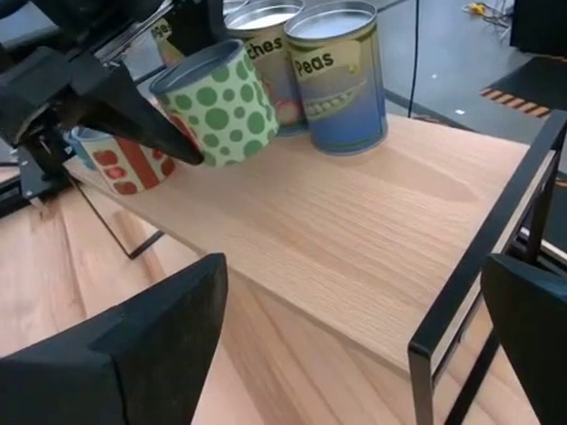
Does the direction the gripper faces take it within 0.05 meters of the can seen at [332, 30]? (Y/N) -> N
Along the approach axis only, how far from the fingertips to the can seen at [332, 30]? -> About 213 millimeters.
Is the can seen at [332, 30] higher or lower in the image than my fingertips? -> Higher.
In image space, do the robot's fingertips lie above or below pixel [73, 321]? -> Above.
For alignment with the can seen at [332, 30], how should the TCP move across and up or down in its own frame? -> Left by 4 millimeters and up by 64 millimeters.
